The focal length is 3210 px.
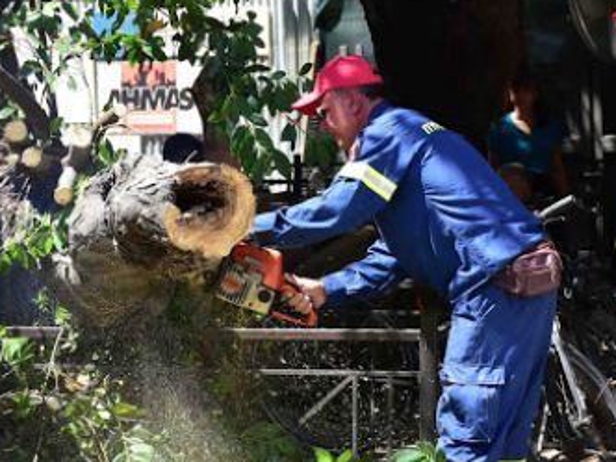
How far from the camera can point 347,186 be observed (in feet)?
33.1

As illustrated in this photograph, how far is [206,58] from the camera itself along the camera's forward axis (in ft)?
38.4

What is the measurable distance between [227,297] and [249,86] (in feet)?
6.19

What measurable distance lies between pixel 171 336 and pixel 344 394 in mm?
921

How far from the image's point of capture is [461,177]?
33.3ft

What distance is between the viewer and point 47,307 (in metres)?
11.4

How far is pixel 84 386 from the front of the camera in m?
11.0

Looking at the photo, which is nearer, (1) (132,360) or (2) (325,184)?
(1) (132,360)

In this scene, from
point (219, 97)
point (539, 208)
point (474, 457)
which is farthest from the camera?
point (539, 208)

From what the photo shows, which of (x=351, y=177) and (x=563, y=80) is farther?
(x=563, y=80)

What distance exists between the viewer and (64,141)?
38.5 ft

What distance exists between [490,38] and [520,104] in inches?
54.6

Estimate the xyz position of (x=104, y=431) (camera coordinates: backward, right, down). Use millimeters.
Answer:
(-10804, -683, 674)

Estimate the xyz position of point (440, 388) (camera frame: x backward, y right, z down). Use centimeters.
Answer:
(-1113, 46, 55)

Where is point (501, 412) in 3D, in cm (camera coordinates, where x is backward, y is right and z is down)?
(-996, 60, 56)

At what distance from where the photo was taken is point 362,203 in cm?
1006

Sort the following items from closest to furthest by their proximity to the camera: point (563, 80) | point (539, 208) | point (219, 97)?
point (219, 97), point (539, 208), point (563, 80)

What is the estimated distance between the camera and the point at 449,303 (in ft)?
34.9

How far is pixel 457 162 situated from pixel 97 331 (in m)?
1.60

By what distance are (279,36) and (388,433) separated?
16.5m

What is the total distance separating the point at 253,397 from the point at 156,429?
42 cm

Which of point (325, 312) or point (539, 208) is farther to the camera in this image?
point (539, 208)

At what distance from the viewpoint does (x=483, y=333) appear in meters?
9.97
